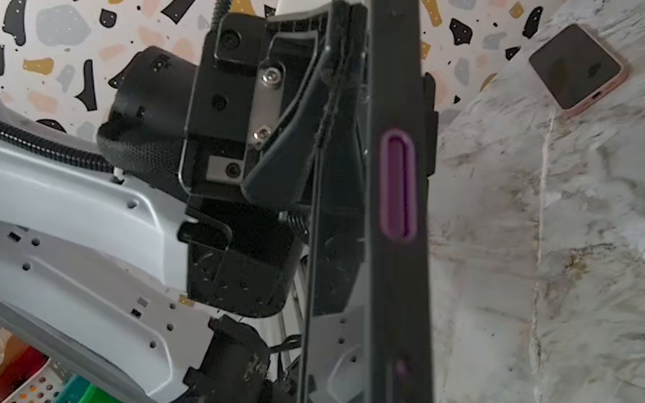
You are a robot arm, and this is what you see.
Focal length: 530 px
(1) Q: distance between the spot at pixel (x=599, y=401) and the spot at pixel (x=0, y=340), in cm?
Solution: Somewhere around 91.7 centimetres.
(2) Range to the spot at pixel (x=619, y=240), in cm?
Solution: Somewhere near 40.8 centimetres.
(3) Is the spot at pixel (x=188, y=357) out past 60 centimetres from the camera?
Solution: no
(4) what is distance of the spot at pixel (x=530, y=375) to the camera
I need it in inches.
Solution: That's 15.8 inches.
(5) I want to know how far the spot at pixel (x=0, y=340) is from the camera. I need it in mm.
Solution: About 934 millimetres.
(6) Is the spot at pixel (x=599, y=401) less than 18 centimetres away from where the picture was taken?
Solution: no
